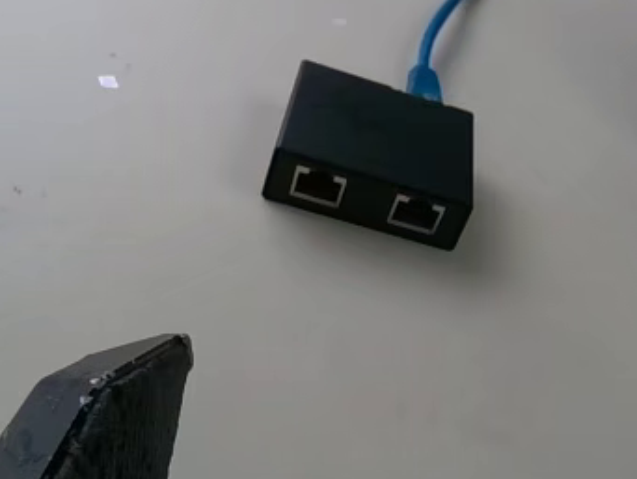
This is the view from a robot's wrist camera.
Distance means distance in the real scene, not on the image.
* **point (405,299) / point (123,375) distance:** 0.13 m
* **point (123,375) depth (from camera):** 0.08 m
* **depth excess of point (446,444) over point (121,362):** 0.08 m
